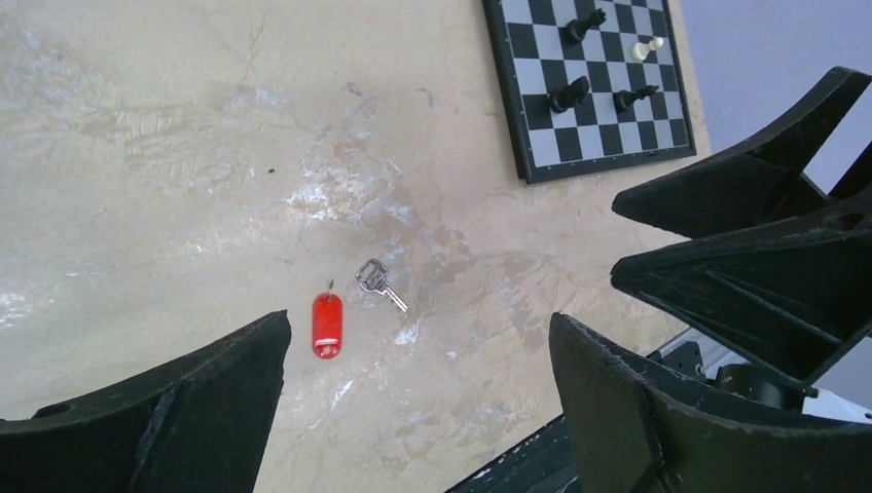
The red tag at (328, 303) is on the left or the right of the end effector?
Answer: left
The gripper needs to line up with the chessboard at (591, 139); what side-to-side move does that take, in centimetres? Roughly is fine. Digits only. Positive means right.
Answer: 17
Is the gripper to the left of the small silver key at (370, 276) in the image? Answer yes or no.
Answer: No
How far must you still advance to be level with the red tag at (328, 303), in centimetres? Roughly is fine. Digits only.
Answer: 11
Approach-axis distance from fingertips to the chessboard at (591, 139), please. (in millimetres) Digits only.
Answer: 327
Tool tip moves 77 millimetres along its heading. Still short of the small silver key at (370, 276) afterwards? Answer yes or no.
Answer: Yes
